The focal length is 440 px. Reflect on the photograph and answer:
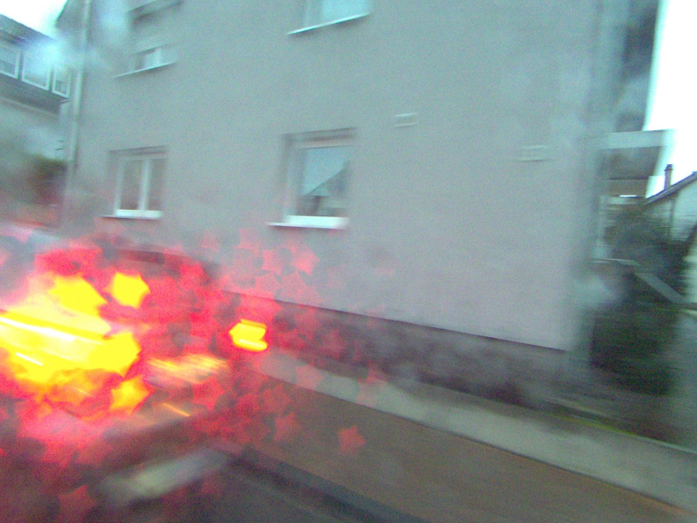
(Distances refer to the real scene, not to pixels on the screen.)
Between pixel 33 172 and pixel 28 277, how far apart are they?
28.8 feet

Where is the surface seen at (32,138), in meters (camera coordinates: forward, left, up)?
(18.37, 13.51, 5.06)

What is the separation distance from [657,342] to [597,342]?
87 cm

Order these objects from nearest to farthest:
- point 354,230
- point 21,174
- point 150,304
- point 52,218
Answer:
1. point 150,304
2. point 354,230
3. point 21,174
4. point 52,218

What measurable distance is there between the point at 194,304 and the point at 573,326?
13.9 feet

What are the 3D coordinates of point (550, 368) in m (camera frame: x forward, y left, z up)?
(4.49, -1.99, -1.02)

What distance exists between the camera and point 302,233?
6.30 meters

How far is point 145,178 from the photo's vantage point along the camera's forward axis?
8600 mm

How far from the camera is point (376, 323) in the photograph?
5182mm

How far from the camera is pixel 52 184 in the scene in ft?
30.3

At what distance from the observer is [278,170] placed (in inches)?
259

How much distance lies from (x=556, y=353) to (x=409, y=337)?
4.80 ft

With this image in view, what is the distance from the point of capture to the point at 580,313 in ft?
15.5

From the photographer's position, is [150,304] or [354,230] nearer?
[150,304]

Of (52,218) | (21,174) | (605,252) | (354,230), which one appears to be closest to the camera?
(354,230)

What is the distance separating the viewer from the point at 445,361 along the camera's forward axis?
4442 mm

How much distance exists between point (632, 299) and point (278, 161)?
5.43 metres

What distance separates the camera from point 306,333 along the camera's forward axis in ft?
17.0

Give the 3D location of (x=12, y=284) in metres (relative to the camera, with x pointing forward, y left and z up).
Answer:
(2.01, 1.59, -0.10)

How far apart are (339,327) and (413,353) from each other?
2.96 feet

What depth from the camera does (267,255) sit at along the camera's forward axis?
655 centimetres

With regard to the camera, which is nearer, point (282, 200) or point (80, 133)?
point (282, 200)
